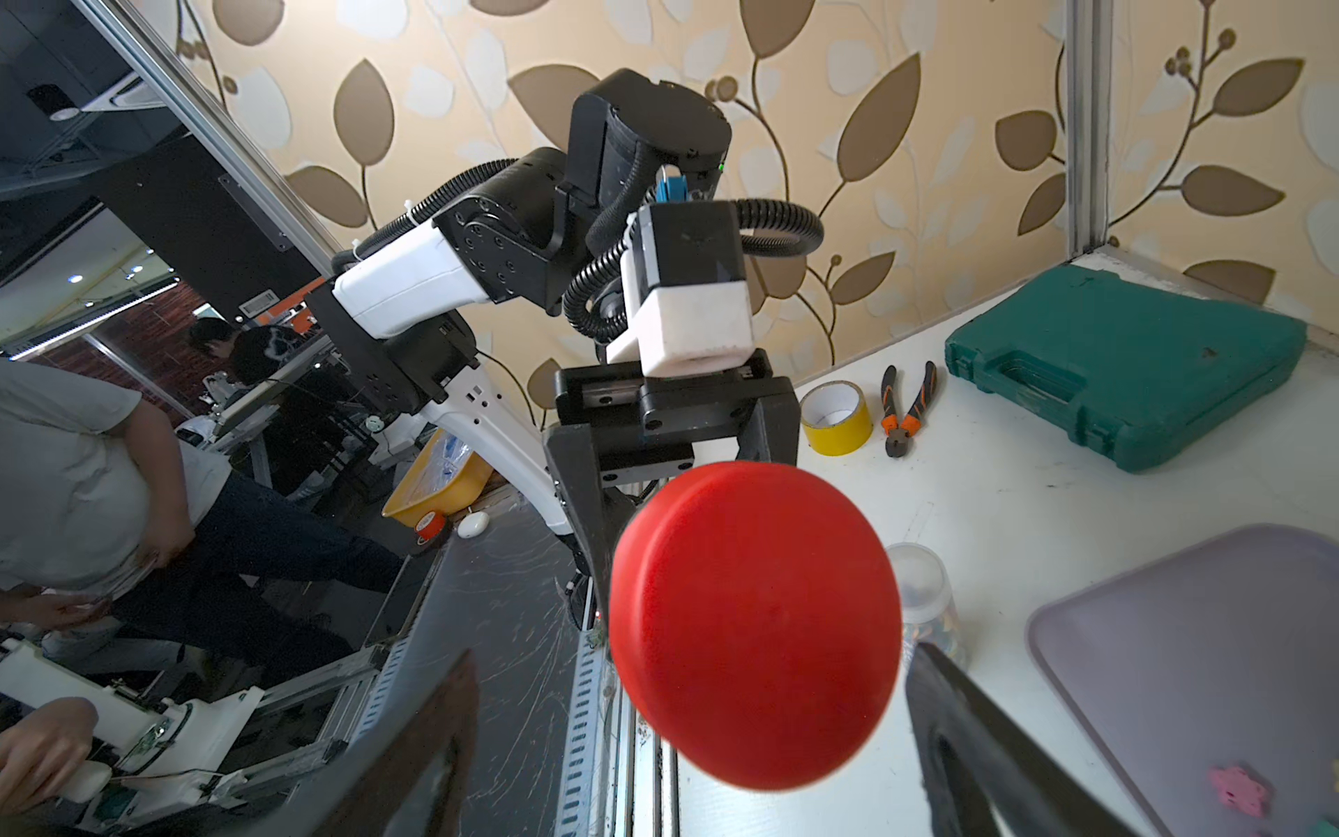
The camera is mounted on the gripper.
Please work out how wide the red lid located at (755, 612) is. I need it in m.
0.060
Need depth of the red lid located at (755, 612) from the camera. I need it in m.
0.092
hey which is further back, the grey tray or the green case
green case
